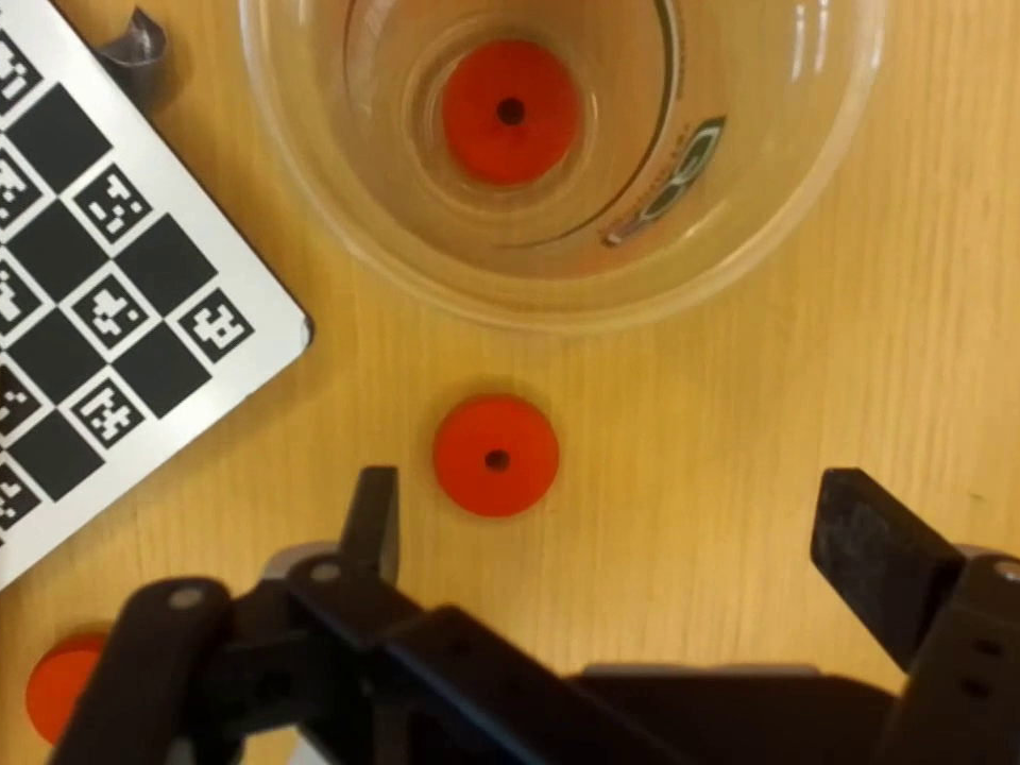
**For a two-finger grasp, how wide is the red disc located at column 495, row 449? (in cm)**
3.7

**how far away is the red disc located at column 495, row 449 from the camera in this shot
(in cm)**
23.0

